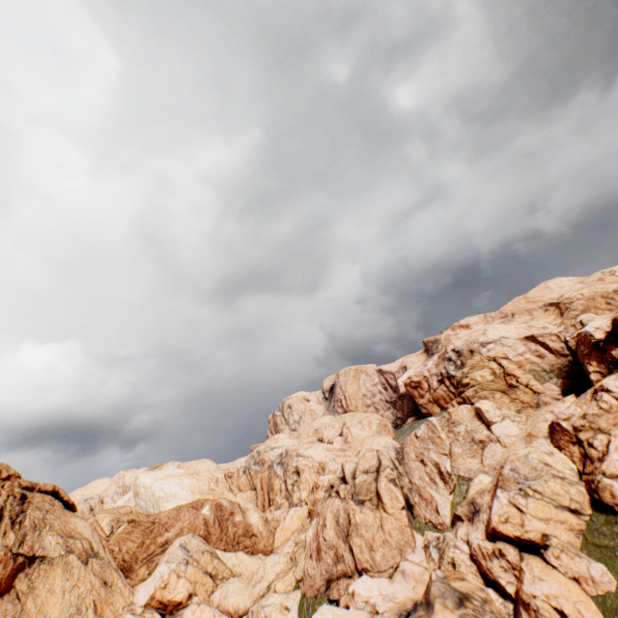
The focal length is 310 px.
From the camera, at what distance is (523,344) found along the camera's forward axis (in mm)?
32688

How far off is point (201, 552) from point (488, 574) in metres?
36.1

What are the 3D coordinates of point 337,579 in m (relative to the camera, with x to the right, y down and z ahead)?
(2.45, 23.27, 26.55)

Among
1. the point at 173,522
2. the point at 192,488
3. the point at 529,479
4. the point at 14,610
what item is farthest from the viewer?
the point at 192,488

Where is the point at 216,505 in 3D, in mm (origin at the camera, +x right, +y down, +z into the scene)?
(-14605, 31121, 48938)

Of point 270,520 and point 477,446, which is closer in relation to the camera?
point 477,446

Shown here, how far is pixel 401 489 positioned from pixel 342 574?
28.1 ft

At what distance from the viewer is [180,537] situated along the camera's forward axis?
43.2m

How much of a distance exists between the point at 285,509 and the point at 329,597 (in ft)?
136

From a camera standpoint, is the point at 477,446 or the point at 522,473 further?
the point at 477,446

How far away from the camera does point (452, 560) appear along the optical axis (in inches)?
843

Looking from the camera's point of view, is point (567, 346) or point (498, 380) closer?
point (567, 346)

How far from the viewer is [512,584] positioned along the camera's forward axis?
18438mm

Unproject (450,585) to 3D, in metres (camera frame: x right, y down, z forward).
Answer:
(8.79, 17.19, 19.20)

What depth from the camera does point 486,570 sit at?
1969 cm

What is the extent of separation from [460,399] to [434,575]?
1776 centimetres

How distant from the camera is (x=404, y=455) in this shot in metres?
30.8

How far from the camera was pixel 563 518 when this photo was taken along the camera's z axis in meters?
18.8

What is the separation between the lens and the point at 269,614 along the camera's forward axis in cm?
2759

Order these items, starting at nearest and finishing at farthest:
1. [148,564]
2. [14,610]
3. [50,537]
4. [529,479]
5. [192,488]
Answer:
1. [529,479]
2. [14,610]
3. [50,537]
4. [148,564]
5. [192,488]

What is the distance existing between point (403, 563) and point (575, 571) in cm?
1091

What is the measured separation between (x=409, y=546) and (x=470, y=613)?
767cm

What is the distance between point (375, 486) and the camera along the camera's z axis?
96.1 ft
